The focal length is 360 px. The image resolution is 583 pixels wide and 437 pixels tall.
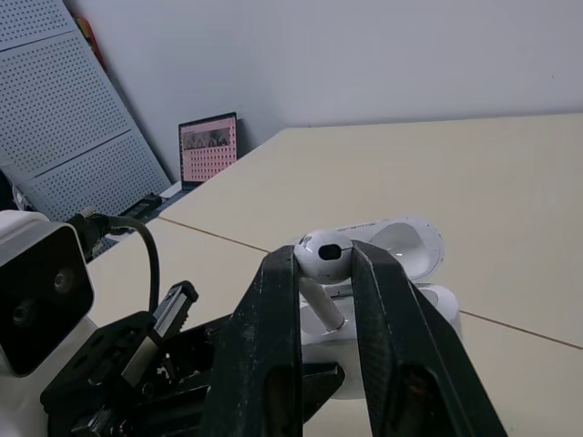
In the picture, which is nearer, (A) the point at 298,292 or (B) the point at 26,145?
(A) the point at 298,292

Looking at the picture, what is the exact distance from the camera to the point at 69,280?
12.6 centimetres

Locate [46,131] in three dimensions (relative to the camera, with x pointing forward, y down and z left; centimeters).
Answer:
(114.4, -28.0, 78.3)

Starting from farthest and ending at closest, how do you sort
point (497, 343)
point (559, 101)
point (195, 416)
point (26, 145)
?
1. point (26, 145)
2. point (559, 101)
3. point (497, 343)
4. point (195, 416)

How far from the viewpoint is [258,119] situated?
0.897 m

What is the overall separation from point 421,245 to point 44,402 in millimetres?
129

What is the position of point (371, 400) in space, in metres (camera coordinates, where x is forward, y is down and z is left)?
(0.072, 0.037, -0.016)

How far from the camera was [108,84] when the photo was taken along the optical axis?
4.063ft

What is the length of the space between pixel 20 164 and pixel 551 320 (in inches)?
53.82

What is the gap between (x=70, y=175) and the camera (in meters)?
1.206

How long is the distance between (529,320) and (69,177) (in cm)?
133.7

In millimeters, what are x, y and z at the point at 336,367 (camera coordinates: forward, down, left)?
(103, 43, -13)

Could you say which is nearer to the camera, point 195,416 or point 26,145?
point 195,416

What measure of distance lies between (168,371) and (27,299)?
56mm

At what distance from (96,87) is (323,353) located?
1.388 metres

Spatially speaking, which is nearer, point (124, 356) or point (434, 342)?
point (434, 342)

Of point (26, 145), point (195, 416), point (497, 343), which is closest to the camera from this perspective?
point (195, 416)

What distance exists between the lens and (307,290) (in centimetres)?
9.8

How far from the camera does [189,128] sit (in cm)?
102.5

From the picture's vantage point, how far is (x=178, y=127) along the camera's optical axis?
115.3cm

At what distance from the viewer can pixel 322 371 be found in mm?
103

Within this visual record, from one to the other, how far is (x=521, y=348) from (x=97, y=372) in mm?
267

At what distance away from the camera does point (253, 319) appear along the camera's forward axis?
0.067 metres
